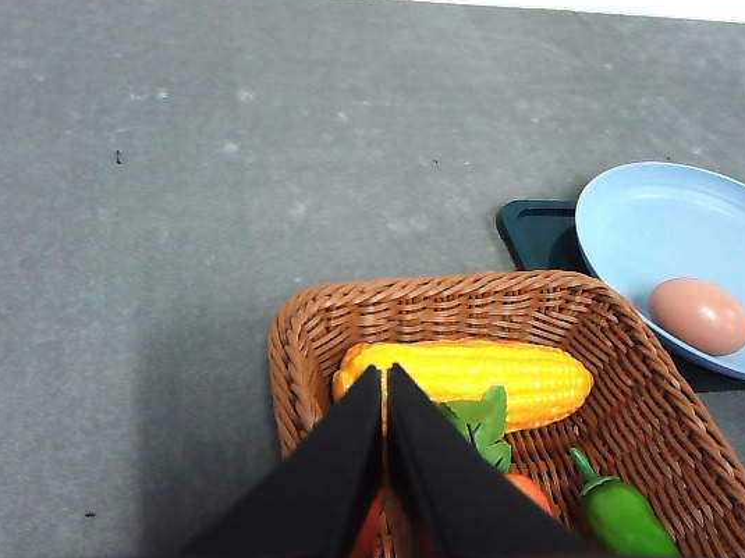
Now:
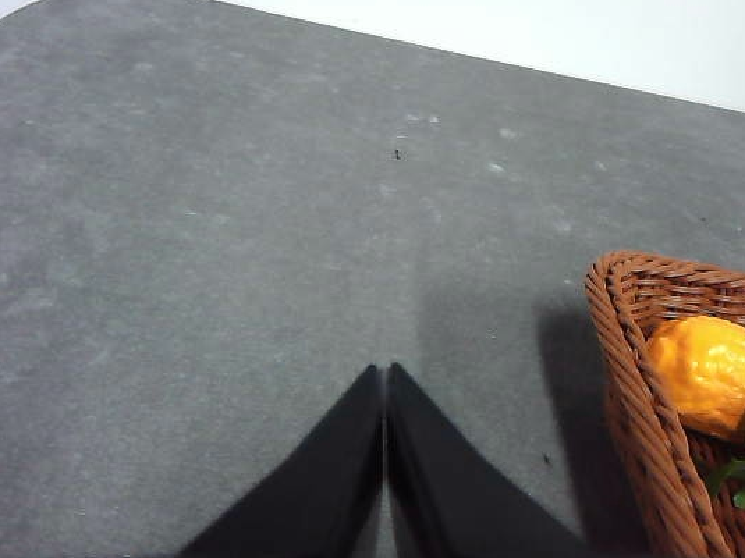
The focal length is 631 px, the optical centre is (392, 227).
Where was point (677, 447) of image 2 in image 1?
hidden
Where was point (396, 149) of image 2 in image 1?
[116, 150]
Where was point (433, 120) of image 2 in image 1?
[161, 95]
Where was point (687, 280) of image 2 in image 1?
[372, 301]
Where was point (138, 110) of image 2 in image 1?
out of view
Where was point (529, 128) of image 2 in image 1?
[270, 82]
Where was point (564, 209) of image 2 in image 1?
[301, 186]
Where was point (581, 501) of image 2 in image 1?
hidden
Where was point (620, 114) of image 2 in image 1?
[368, 38]
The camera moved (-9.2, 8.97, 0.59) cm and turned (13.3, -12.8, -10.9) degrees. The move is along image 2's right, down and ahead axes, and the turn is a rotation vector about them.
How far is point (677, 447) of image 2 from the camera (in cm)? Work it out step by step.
Same point in image 1: hidden, so can't triangulate
Depth by eye ≈ 19.8 cm
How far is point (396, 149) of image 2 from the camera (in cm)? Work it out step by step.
Same point in image 1: (116, 150)
Lens distortion: small
Corrected for the turn = (116, 150) rotated by (-13.3, 12.8, 10.9) degrees = (277, 263)
Parallax in x = 277 − 396 = -119 px
Pixels from centre = 277 − 392 = -115 px
Depth = (focal length × move right − pixels from centre × move ahead) ÷ parallax = (631 × (-9.2) − (-115) × 0.59) ÷ (-119) = (-5805.2 − (-67.85)) ÷ (-119) = -5737.35 ÷ (-119) = 48.2 cm
